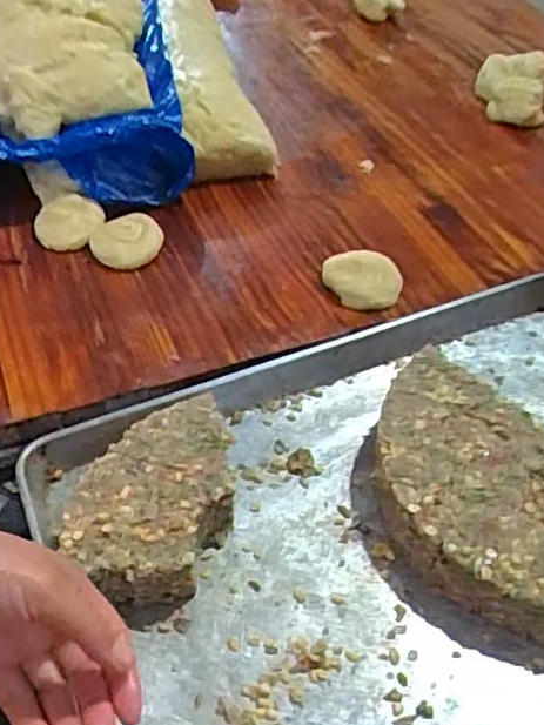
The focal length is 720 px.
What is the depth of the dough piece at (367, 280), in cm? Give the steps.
Endpoints: (321, 279), (403, 279)
Real size ≈ 8.7 cm
Apparent size = 403 − 321 = 82 px
Distance from the camera = focal length × real size / apparent size = 720 × 8.7 / 82 = 76.4 cm
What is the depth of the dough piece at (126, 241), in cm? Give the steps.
Endpoints: (88, 241), (164, 241)
Real size ≈ 8.6 cm
Apparent size = 164 − 88 = 76 px
Distance from the camera = focal length × real size / apparent size = 720 × 8.6 / 76 = 81.5 cm
